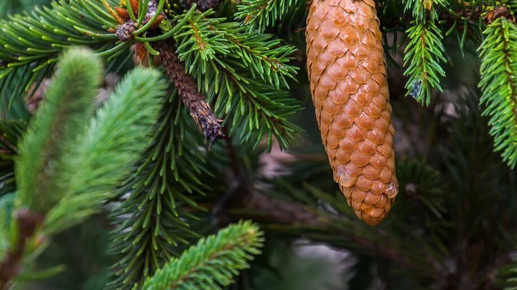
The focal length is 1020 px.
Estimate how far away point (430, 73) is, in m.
0.47
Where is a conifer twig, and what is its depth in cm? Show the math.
Location: (190, 93)
Edges: (160, 43), (217, 139)
Size in pixels = √((217 - 160)² + (139 - 43)²) = 112 px
Real size ≈ 5.5 cm
Distance = focal length × real size / size in pixels = 1020 × 5.5 / 112 = 50.1 cm
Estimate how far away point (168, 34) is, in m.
0.49
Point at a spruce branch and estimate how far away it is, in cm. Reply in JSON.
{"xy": [157, 200], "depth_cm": 55.6}
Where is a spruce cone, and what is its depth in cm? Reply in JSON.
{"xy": [352, 94], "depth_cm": 48.3}
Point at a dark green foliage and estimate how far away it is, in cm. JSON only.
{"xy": [515, 94], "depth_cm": 45.3}
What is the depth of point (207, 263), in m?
0.46
